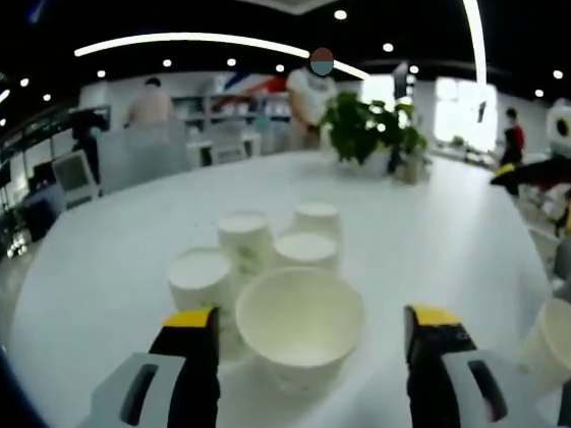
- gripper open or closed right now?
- open, jaws apart
- What distance separates the white worktop at [447, 231] from point [468, 203]?
- approx 28.5 cm
- Give me the depth of the white worktop at [447, 231].
- Roughly 33.5 cm from the viewpoint.
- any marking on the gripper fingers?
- yellow tips and dark slots on the grey parts
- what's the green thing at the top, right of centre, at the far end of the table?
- It's a leafy potted plant.
- which is deeper point [376, 368] or point [432, 173]
- Point [432, 173], I'd say.
